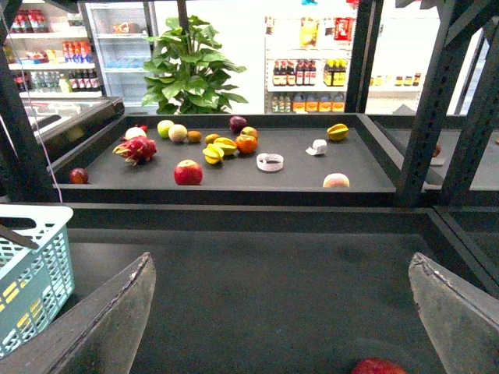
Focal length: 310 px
Determine whether the basket or the orange seen at <246, 143> is closer to the camera. Reply in plain English.

The basket is in front.

Can you tell how far the red fruit seen at <139, 148> is from the camera? Reply in plain English.

Maybe 1.164 m.

Can I get the width of the red fruit seen at <139, 148>? Reply in plain English.

I'd say 0.091 m.

What's the biggest dimension of the red fruit seen at <139, 148>? Reply in plain English.

It's about 0.136 m long.

